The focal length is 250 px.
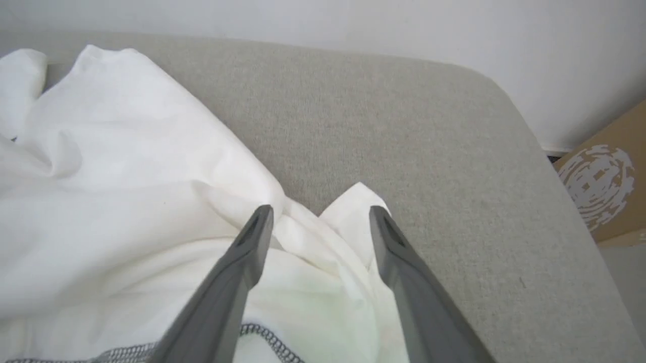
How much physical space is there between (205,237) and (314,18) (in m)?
0.418

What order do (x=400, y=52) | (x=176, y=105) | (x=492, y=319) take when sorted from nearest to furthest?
(x=492, y=319), (x=176, y=105), (x=400, y=52)

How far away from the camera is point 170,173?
0.166 m

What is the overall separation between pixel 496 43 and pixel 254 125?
1.612 ft

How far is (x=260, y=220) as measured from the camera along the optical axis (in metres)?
0.097

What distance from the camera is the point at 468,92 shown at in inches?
12.77

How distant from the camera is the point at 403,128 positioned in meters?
0.253

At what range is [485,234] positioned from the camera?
0.641 feet

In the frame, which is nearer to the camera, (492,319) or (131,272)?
(131,272)

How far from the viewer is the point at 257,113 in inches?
9.28

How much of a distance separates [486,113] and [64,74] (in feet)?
1.530

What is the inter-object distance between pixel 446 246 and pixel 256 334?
0.143 metres

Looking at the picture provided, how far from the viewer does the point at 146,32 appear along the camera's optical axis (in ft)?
1.440

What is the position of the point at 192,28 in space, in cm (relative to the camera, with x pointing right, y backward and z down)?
(-23.1, -43.8, -27.4)

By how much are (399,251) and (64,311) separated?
0.174 metres

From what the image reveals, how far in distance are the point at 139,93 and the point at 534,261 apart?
1.169ft

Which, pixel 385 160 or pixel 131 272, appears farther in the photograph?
pixel 385 160

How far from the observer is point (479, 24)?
16.66 inches

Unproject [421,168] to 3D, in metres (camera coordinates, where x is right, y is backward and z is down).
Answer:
(0.090, -0.225, -0.011)

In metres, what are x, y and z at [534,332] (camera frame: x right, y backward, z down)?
(0.144, -0.161, 0.102)

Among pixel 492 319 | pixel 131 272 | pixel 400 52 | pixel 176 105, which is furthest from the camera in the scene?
pixel 400 52

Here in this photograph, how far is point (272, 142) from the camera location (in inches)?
8.58

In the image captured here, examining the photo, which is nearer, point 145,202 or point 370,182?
point 145,202
